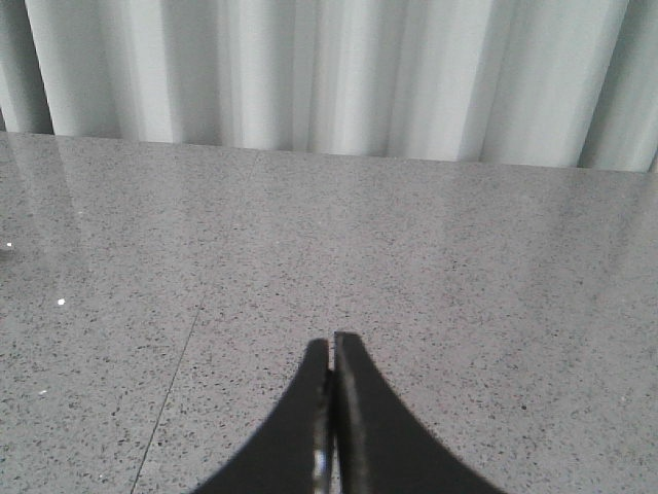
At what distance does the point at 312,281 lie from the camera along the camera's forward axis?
44.8cm

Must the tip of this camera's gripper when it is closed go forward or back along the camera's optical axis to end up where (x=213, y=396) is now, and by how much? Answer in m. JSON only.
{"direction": "forward", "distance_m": 0.219}

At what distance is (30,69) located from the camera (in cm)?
66.7

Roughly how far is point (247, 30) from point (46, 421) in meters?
0.489

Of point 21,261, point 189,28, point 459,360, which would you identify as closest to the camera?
point 459,360

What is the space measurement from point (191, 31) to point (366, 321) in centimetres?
43.9

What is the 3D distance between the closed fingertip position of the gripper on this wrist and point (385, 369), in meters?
0.259

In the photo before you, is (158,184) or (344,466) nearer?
(344,466)

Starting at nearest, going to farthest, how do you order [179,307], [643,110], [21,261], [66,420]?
[66,420] < [179,307] < [21,261] < [643,110]

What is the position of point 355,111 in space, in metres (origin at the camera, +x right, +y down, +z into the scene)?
(0.040, -0.166, 0.681)

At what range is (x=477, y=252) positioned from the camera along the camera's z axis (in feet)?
1.662

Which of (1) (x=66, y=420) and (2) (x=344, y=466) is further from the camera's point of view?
(1) (x=66, y=420)

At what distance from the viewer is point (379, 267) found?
1.553 feet

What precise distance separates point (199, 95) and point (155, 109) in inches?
2.39

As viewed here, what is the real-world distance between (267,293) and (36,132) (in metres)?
0.484

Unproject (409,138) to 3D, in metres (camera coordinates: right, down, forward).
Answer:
(0.120, -0.138, 0.722)

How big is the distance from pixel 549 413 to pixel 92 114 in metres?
0.651

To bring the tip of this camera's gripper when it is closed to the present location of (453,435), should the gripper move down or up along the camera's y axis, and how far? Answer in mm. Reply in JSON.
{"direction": "down", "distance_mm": 94}

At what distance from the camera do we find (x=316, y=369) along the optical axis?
0.315ft

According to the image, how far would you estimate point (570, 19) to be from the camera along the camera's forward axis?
0.616 meters

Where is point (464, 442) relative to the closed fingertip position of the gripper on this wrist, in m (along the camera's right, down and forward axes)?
(0.083, 0.097, 0.202)

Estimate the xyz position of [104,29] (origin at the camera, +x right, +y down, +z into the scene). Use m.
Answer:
(-0.282, -0.262, 0.651)

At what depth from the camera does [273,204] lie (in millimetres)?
567

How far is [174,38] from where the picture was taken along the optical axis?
24.38 inches

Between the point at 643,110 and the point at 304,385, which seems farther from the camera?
the point at 643,110

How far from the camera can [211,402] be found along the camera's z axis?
33.2cm

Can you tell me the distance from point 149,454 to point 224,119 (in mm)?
508
